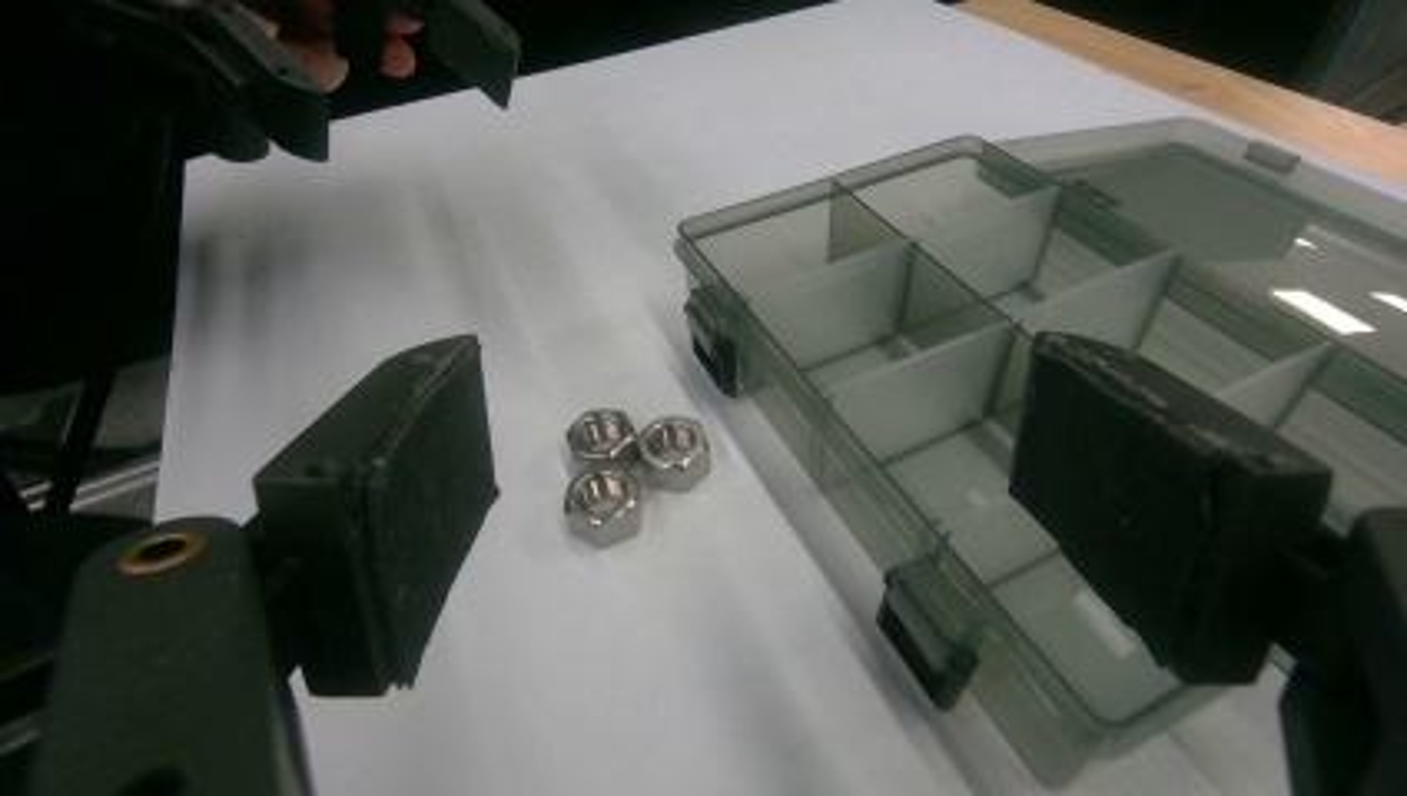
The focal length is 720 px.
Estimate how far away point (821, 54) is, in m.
0.473
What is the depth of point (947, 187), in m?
0.288
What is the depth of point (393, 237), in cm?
34.2
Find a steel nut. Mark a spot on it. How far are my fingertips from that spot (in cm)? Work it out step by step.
Where the fingertips would meet: pixel (759, 439), depth ≈ 11.2 cm
Steel nut: pixel (602, 446), depth ≈ 22.4 cm
Ahead = object depth − fingertip depth = 22.4 − 11.2 = 11.2 cm
Right of the fingertips ≈ -4.0 cm
Down from the fingertips ≈ 0.9 cm
Total distance = √(ahead² + right² + down²) = √(11.2² + (-4.0)² + 0.9²) = 11.9 cm
